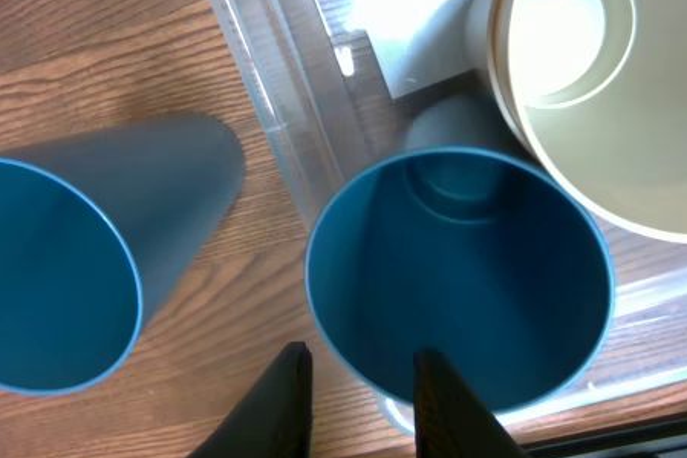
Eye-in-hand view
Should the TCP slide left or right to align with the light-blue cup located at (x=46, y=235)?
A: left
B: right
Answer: A
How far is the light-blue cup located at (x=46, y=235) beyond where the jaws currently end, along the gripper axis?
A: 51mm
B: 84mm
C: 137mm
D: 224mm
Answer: C
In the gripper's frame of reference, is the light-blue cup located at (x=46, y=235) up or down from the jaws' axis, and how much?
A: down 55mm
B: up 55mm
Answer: A
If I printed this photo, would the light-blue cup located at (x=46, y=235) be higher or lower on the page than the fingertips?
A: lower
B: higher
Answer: B
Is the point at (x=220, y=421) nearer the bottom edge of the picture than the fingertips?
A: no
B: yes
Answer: B
